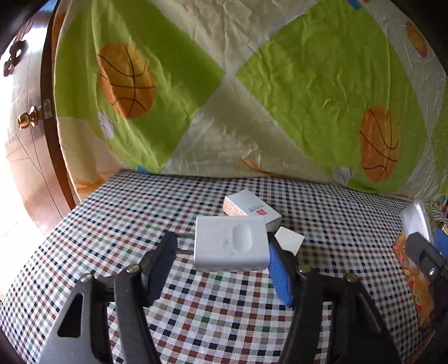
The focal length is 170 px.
Prompt: Before the grasp: does the white plastic block at <227, 243> fit within a 2.5 centimetres grip aperture? (yes/no)
Response: no

Prompt: depth check: the white plastic block at <227, 243> vs the checked cloth, which is farther
Response: the checked cloth

Prompt: Distance, the checked cloth at <206, 317> to the white plastic block at <227, 243>? Round it. Say it as you would aloud.
Response: nine centimetres

